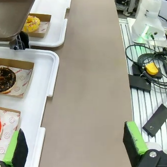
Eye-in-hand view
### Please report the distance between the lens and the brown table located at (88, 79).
Around 591 millimetres.

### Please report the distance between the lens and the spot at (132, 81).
Around 780 millimetres.

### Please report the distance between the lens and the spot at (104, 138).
Around 480 millimetres.

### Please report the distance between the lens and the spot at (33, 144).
Around 433 millimetres.

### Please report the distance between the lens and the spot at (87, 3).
Around 883 millimetres.

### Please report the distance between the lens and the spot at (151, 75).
Around 809 millimetres.

